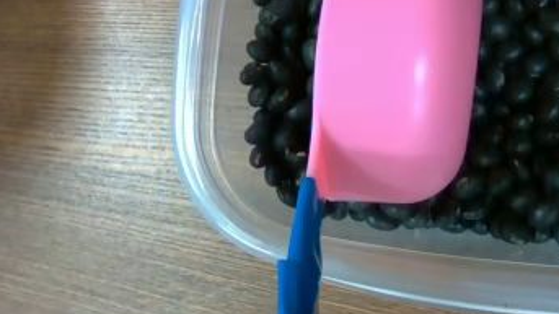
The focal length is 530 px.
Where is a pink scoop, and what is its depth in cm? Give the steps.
Location: (401, 13)
Endpoints: (317, 60), (474, 75)
Size in the image = √((474 − 317)² + (75 − 60)²) = 158 px
True size ≈ 3.8 cm
Distance = focal length × true size / size in the image = 530 × 3.8 / 158 = 12.7 cm
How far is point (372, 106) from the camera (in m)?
0.123
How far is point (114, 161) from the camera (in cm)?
23.8
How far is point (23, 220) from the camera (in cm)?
25.3
